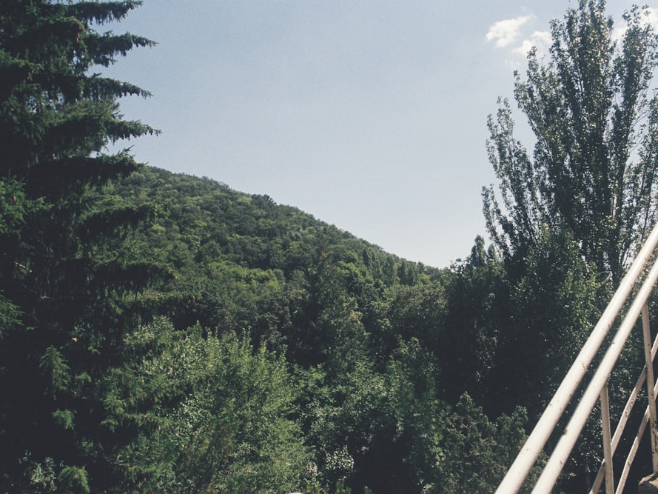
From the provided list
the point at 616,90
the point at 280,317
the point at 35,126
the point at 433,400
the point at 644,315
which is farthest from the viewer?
the point at 280,317

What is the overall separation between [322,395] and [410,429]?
9.23 metres

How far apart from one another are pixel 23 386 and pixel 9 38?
19.2ft

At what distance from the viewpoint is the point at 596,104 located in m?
10.9

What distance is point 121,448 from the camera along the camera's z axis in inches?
332

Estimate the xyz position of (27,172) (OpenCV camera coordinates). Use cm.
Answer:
(-529, -131, 795)

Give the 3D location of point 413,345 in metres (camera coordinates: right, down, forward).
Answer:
(3.25, 3.78, 16.85)

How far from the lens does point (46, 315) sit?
7.94 meters

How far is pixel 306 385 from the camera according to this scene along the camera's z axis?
2629 cm

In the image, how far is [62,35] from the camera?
754cm

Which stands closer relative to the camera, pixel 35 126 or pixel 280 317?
pixel 35 126

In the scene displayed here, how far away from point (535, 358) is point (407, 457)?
7.19 meters

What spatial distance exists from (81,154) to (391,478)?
16.1 m

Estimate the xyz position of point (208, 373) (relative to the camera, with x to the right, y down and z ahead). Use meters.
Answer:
(-3.03, 3.19, 11.25)

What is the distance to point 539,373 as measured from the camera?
1154cm

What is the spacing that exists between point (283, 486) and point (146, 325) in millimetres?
8885

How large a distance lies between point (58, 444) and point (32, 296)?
2564mm

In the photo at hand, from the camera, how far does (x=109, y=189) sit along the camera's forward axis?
9.71 metres

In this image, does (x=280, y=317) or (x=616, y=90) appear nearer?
(x=616, y=90)

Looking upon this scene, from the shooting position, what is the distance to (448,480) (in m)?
10.4

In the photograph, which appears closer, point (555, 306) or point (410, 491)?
point (555, 306)

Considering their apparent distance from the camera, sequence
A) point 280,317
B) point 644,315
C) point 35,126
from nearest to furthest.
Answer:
point 644,315
point 35,126
point 280,317

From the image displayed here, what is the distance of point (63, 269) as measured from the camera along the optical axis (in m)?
8.00
